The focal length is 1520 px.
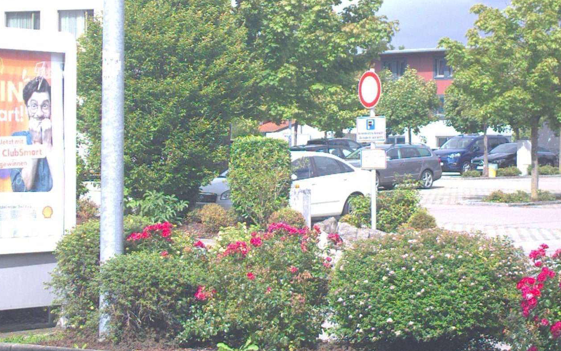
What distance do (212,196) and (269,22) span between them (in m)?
3.78

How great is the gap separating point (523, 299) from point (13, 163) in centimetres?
507

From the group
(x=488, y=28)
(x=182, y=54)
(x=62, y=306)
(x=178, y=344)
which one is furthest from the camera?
(x=488, y=28)

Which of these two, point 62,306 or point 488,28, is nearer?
point 62,306

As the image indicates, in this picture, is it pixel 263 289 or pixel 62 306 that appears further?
pixel 62 306

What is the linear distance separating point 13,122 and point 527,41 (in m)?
26.3

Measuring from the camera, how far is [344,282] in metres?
10.9

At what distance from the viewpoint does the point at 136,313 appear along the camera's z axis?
11.7m

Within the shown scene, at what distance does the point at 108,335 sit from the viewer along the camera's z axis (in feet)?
39.9

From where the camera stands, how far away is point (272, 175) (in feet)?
81.7

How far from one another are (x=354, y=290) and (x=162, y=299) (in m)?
1.67

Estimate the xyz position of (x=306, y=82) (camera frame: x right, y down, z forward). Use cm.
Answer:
(51, -178, 2953)

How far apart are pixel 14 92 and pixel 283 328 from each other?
393 centimetres

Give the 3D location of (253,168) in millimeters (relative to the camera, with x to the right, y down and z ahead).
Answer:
(-468, -119, 25913)

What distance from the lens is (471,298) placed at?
33.5ft

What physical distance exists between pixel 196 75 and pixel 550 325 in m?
17.5

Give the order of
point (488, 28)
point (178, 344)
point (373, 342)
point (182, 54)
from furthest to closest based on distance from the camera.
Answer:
point (488, 28) → point (182, 54) → point (178, 344) → point (373, 342)

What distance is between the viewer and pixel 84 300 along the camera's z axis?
1291 centimetres

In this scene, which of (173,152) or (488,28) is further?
(488,28)

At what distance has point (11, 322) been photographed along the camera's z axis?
1438cm

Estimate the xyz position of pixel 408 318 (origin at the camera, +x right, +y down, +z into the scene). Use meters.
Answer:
(0.86, 0.95, 10.25)

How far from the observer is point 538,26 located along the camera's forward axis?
127ft

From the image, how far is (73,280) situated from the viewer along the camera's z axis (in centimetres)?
1294
